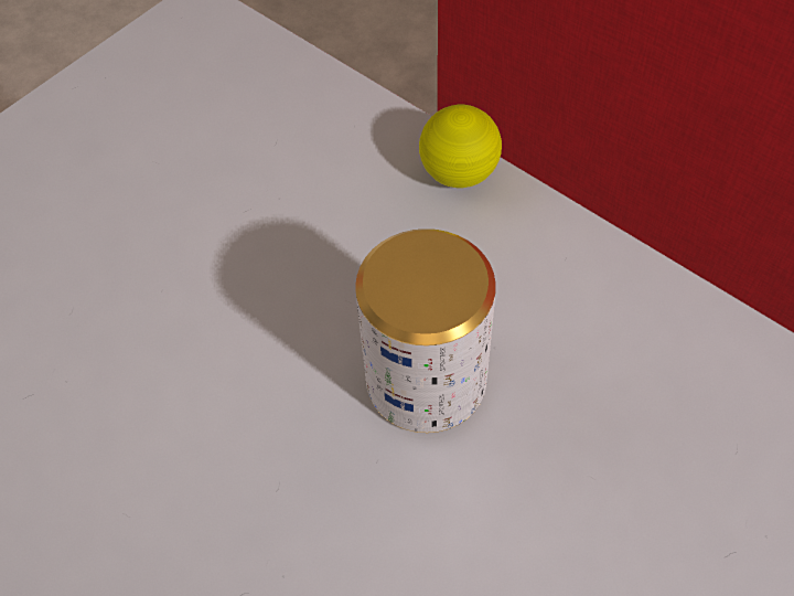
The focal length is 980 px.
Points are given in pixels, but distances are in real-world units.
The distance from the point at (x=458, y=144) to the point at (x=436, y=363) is 190 millimeters.
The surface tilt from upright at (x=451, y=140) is 53°.
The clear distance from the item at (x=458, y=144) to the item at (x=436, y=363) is 104 millimeters.
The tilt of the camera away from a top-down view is 34°.
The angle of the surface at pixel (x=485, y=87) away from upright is 0°.
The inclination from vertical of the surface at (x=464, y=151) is 40°.
